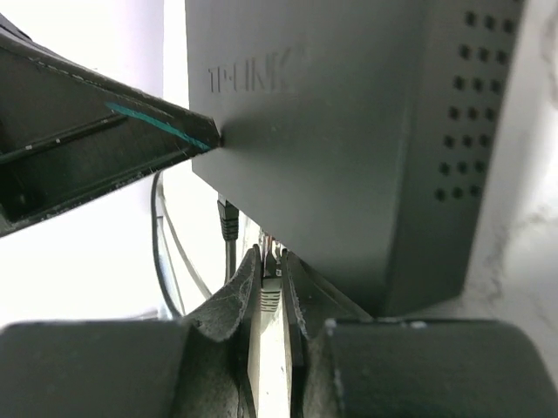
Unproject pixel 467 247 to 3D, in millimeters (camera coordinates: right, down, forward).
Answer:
(41, 8, 72)

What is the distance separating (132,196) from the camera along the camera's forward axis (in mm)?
550

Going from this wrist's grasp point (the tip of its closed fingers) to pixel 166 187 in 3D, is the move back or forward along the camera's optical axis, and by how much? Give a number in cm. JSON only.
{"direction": "forward", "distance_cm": 31.2}

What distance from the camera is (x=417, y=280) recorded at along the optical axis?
2.65 inches

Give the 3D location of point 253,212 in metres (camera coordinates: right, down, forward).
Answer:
(-0.008, 0.001, 0.119)

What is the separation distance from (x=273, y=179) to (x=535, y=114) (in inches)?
2.49

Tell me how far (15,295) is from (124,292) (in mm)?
177

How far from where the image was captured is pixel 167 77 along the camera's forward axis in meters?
0.36

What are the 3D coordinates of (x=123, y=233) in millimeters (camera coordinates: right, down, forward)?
(-268, 42, 590)

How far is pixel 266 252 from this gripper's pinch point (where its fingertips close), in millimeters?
6

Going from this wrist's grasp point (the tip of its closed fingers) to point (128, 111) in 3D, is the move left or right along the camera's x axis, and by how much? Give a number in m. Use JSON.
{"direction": "left", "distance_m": 0.053}

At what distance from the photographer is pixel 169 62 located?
34.8 cm

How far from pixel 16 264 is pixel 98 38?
38.5 cm

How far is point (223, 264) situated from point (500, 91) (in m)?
0.22

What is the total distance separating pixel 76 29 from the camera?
0.38 m

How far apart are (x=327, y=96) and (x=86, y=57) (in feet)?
1.41

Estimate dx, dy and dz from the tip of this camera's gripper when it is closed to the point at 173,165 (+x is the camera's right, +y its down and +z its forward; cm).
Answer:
(-3.9, -3.9, -1.4)

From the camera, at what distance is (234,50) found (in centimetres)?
11.9

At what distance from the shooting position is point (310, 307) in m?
0.08

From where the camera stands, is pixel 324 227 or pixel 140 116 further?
pixel 140 116

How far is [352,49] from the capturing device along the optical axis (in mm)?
65

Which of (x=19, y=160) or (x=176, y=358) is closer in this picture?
(x=176, y=358)

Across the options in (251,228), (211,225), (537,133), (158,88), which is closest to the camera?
(537,133)

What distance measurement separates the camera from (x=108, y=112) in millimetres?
123

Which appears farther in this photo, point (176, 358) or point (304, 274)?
point (304, 274)

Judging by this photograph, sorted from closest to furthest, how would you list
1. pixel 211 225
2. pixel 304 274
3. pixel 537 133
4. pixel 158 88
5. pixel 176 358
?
pixel 176 358 → pixel 537 133 → pixel 304 274 → pixel 211 225 → pixel 158 88

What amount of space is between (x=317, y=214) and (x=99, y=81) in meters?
0.09
